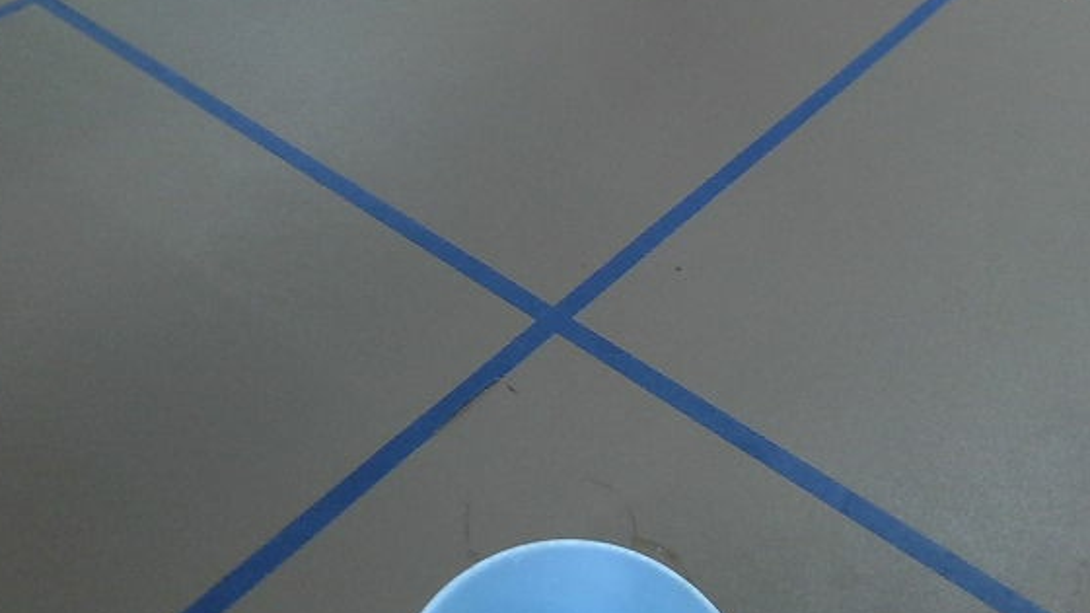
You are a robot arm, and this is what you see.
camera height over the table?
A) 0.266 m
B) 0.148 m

A)

